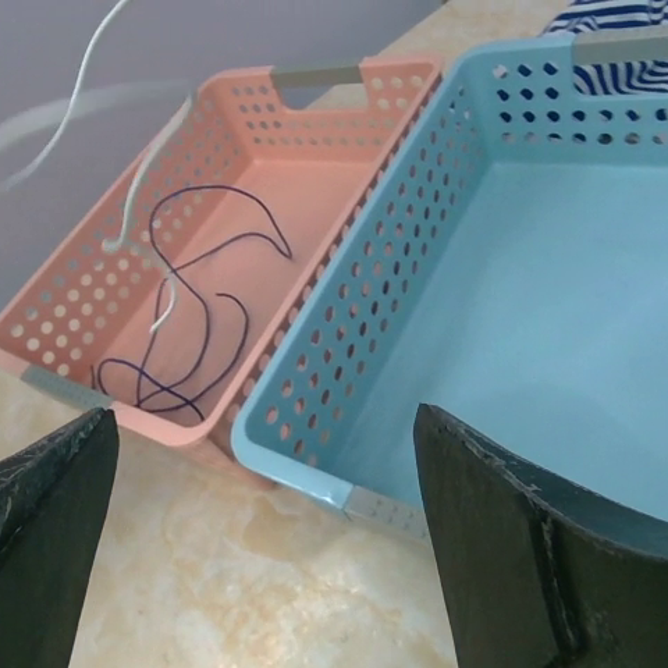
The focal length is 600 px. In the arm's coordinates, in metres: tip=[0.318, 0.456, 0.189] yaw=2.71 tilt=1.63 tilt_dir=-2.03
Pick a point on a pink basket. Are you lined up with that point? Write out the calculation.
Pink basket: pixel (301, 156)
Where the gripper would land if lowered vertically: (414, 633)
Offset right in the image ≈ -0.030 m
Offset up in the image ≈ 0.374 m
Image right, in the arm's axes = (cos(yaw), sin(yaw)) = (cos(2.71), sin(2.71)) = (-0.908, 0.418)
Image up, in the arm's axes = (-sin(yaw), cos(yaw)) = (-0.418, -0.908)
Move = offset right * image right + offset up * image up = -0.030 * (-0.908, 0.418) + 0.374 * (-0.418, -0.908) = (-0.129, -0.352) m
New position = tip + move = (0.318, 0.456) + (-0.129, -0.352) = (0.189, 0.104) m
Length of the move = sqrt((-0.129)^2 + (-0.352)^2) = 0.375 m
Lined up (within 0.02 m)? 0.375 >= 0.02, so no
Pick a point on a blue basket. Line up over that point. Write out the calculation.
Blue basket: pixel (596, 284)
Where the gripper would land if lowered vertically: (414, 633)
Offset right in the image ≈ 0.130 m
Offset up in the image ≈ 0.159 m
Image right, in the arm's axes = (cos(yaw), sin(yaw)) = (cos(2.71), sin(2.71)) = (-0.908, 0.418)
Image up, in the arm's axes = (-sin(yaw), cos(yaw)) = (-0.418, -0.908)
Move = offset right * image right + offset up * image up = 0.130 * (-0.908, 0.418) + 0.159 * (-0.418, -0.908) = (-0.185, -0.090) m
New position = tip + move = (0.318, 0.456) + (-0.185, -0.090) = (0.133, 0.366) m
Length of the move = sqrt((-0.185)^2 + (-0.090)^2) = 0.206 m
Lined up before moving (within 0.02 m)? 0.206 >= 0.02, so no
